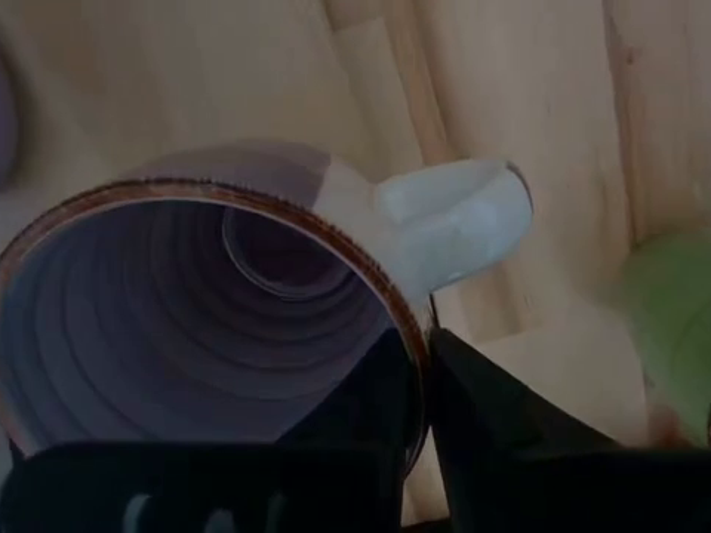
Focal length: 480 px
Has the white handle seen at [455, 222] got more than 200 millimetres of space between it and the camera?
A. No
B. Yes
A

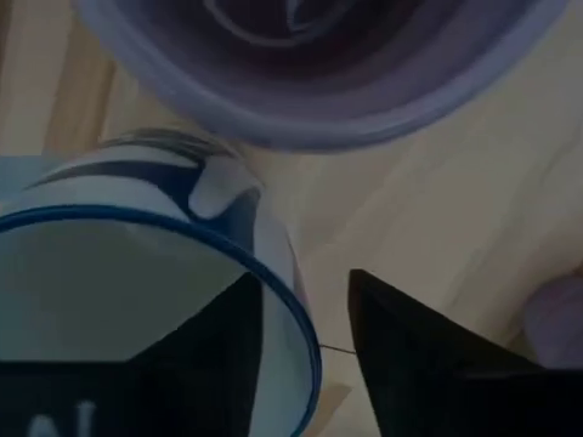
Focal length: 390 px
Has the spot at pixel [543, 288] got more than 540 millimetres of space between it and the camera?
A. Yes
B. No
B

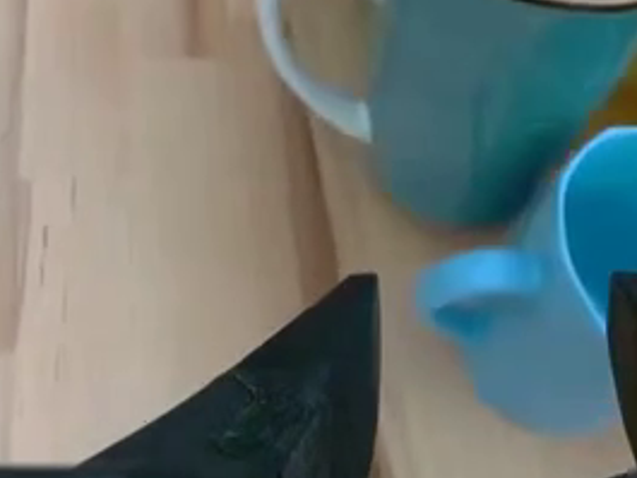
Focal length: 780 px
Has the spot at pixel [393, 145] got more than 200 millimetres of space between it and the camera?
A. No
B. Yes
B

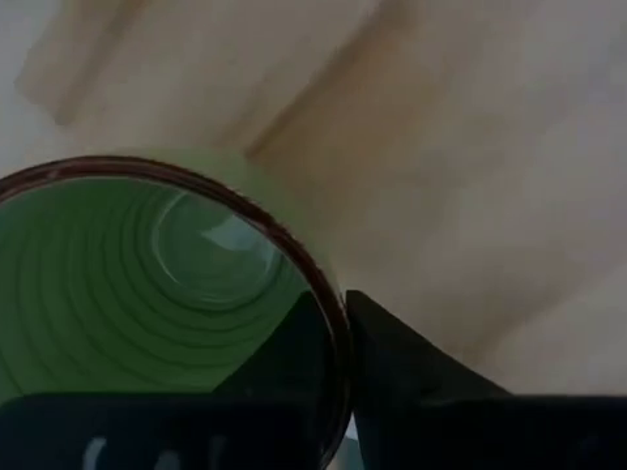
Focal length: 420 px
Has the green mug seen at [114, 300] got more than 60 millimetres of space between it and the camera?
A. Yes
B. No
A

